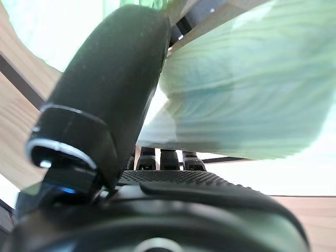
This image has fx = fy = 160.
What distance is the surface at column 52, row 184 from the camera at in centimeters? around 4.8 centimetres
